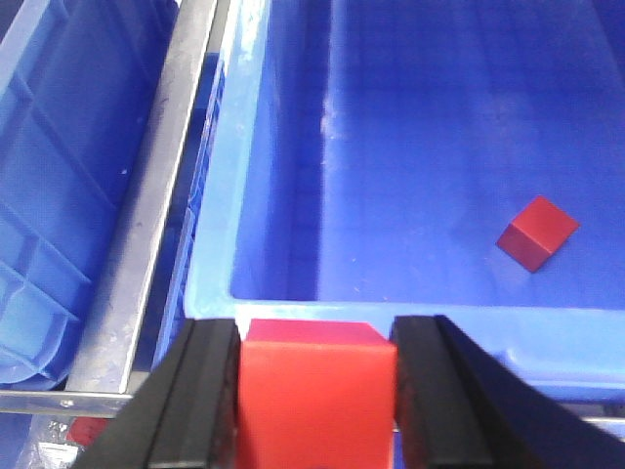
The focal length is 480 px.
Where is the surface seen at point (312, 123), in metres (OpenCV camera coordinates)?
(0.000, -0.089, 0.452)

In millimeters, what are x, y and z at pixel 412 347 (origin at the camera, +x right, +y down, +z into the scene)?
(19, 25, 93)

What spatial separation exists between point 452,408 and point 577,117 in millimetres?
450

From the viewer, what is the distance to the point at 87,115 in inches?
13.89

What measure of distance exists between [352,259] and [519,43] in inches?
12.14

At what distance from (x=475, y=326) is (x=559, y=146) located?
12.49 inches

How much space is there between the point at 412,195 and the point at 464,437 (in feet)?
1.14

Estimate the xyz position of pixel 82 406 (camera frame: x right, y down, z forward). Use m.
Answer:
(-0.151, 0.124, 0.320)

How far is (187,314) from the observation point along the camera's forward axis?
0.19 meters

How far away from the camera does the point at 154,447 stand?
70 mm

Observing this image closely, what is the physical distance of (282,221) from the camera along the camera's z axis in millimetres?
345

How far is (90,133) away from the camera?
0.36 metres

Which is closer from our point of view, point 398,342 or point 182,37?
point 398,342

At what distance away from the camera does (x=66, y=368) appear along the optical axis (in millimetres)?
329

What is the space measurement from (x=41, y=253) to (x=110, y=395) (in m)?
0.10

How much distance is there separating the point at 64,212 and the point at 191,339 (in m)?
0.27

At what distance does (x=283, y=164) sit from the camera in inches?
13.68

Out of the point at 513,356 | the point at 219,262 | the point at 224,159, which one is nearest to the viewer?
the point at 513,356

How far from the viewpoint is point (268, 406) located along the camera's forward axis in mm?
95

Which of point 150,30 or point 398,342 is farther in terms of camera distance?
point 150,30

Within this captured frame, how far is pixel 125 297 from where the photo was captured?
0.35 meters

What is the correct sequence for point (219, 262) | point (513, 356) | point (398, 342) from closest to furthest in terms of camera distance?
point (398, 342), point (513, 356), point (219, 262)
